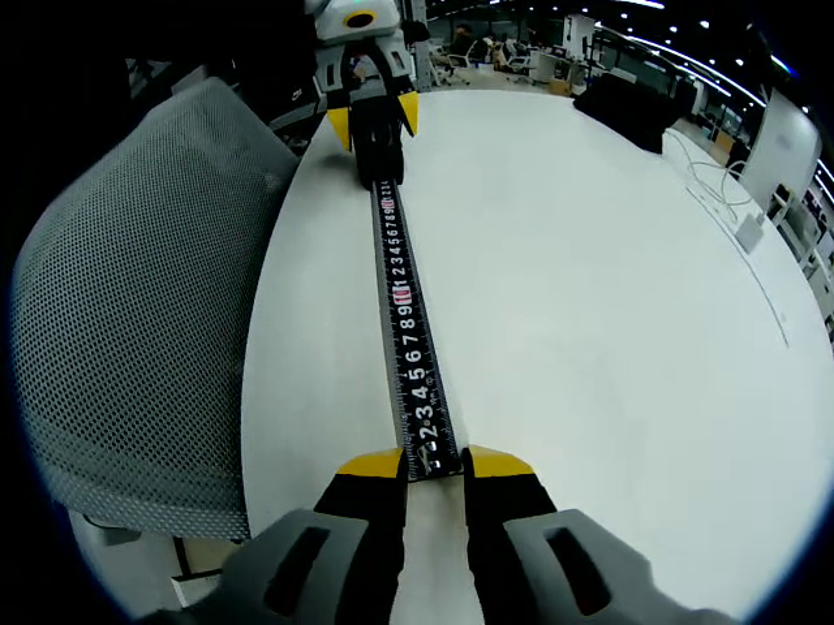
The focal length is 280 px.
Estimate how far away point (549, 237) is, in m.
0.197
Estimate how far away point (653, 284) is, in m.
0.169
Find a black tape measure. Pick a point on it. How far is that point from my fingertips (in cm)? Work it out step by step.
Where the fingertips would meet: pixel (435, 446), depth ≈ 12.5 cm
Black tape measure: pixel (418, 397), depth ≈ 13.2 cm
Ahead = object depth - fingertip depth = 13.2 - 12.5 = 0.7 cm
Right of the fingertips ≈ -0.8 cm
Down from the fingertips ≈ -2.4 cm
Total distance = √(ahead² + right² + down²) = √(0.7² + (-0.8)² + (-2.4)²) = 2.6 cm
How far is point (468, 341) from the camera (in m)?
0.158
